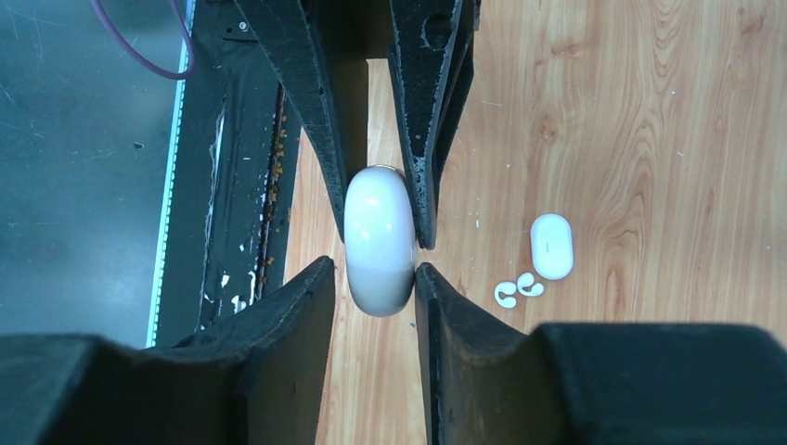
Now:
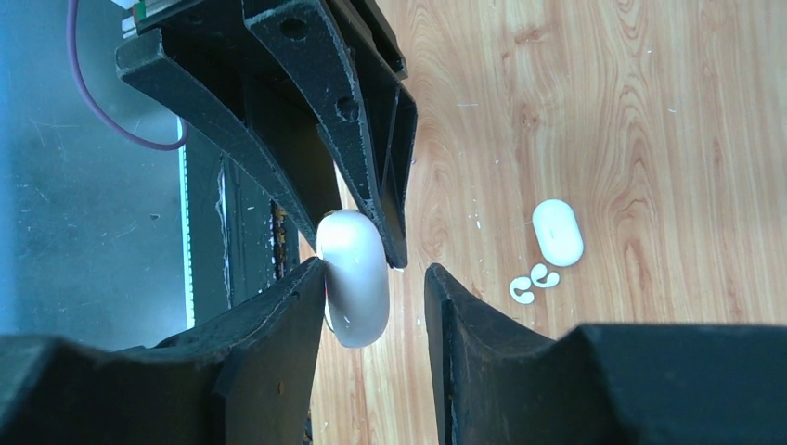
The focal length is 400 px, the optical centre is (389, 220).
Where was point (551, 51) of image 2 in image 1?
[583, 69]
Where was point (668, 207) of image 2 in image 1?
[656, 243]
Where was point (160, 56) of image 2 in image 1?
out of view
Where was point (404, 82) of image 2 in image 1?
hidden
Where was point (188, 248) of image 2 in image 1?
[171, 187]
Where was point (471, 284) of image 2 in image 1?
[458, 280]
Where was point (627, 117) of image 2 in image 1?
[639, 150]
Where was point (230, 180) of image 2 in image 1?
[230, 125]
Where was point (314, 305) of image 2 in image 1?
on the gripper
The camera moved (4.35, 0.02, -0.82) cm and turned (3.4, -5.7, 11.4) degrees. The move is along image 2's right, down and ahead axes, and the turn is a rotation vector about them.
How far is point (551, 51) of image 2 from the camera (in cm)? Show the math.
Match in image 1: (583, 69)
Lens distortion: small
With the camera's turn undone = (583, 69) rotated by (-3.4, 5.7, -11.4) degrees = (596, 49)
Shift in x = 596 − 551 = 45 px
Pixels from centre = 596 − 389 = 207 px
Depth = (focal length × move right − pixels from centre × move ahead) ÷ shift = (400 × 4.35 − 207 × (-0.82)) ÷ 45 = (1740 − (-169.74)) ÷ 45 = 1909.74 ÷ 45 = 42.4 cm
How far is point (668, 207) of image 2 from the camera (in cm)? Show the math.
Match in image 1: (656, 243)
Lens distortion: small
With the camera's turn undone = (656, 243) rotated by (-3.4, 5.7, -11.4) degrees = (720, 208)
Shift in x = 720 − 668 = 52 px
Pixels from centre = 720 − 389 = 331 px
Depth = (focal length × move right − pixels from centre × move ahead) ÷ shift = (400 × 4.35 − 331 × (-0.82)) ÷ 52 = (1740 − (-271.42)) ÷ 52 = 2011.42 ÷ 52 = 38.7 cm
